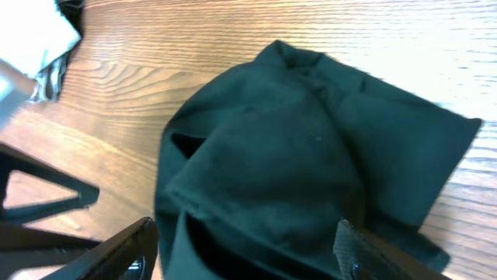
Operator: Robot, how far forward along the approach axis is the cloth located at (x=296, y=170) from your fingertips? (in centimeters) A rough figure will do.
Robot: About 5 centimeters, forward only.
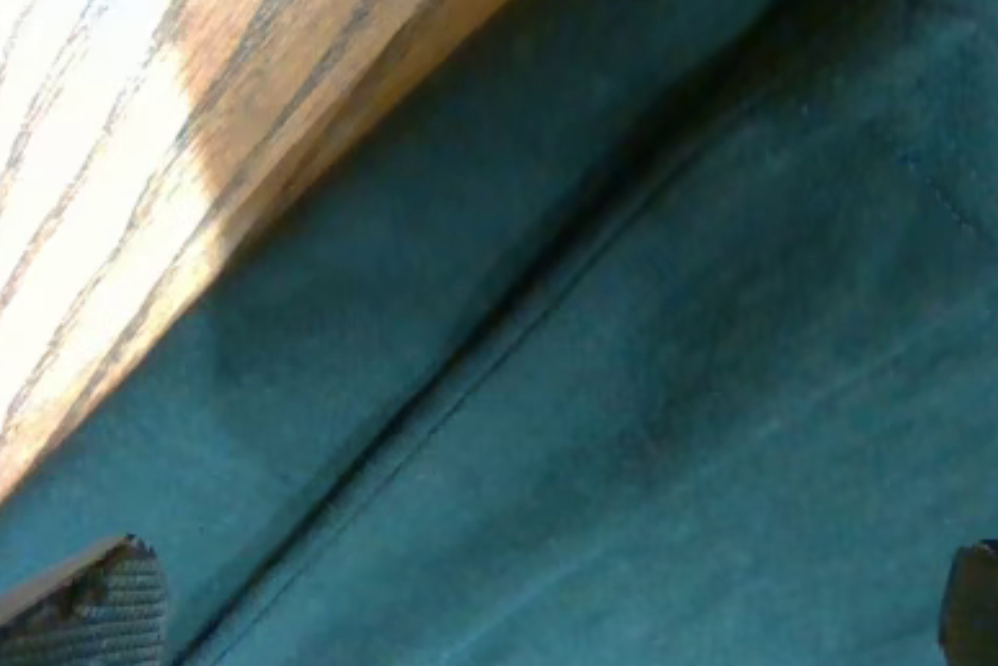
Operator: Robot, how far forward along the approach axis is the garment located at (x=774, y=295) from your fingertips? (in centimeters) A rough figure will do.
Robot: About 7 centimeters, forward only.
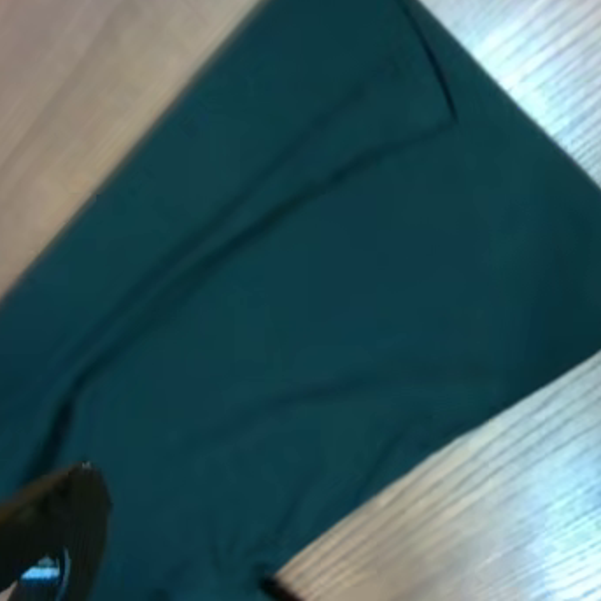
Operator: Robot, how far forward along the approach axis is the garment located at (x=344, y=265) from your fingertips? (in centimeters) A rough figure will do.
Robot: About 30 centimeters, forward only.
